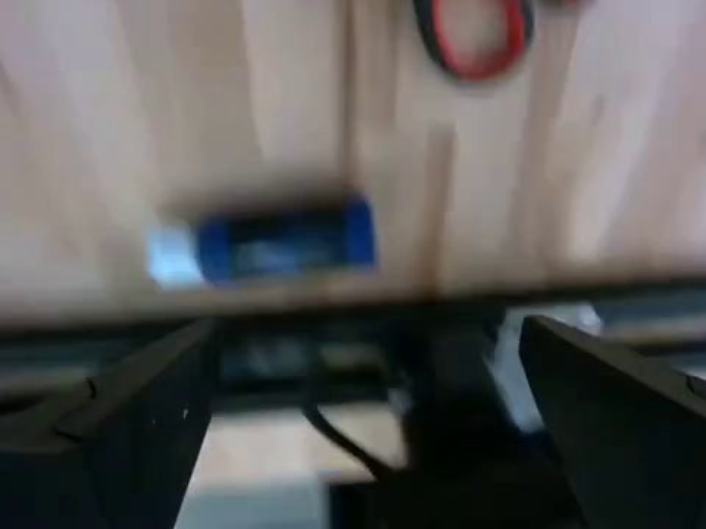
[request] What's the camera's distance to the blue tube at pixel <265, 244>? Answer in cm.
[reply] 20.1 centimetres
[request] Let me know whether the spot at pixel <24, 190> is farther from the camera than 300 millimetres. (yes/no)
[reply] no
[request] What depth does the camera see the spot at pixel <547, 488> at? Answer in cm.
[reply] 16.2 centimetres
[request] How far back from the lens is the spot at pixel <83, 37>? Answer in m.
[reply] 0.171 metres
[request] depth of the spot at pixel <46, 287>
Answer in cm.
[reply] 23.4 centimetres
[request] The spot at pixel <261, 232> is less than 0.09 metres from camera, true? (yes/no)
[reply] no
